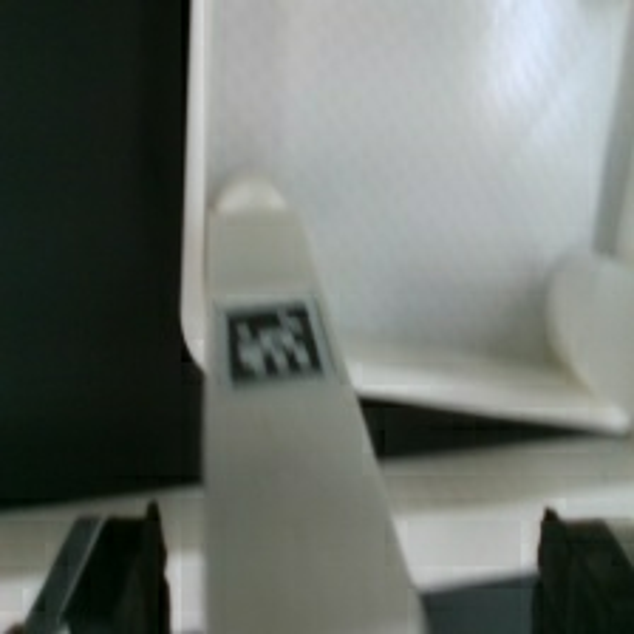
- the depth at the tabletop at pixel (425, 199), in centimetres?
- ~20.4cm
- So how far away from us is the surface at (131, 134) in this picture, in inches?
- ~7.0in
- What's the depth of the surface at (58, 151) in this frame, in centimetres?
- ~17.4cm
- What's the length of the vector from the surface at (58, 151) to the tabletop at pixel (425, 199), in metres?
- ~0.153m
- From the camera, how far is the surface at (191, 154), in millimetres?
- ~174mm
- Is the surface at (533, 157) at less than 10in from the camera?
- yes
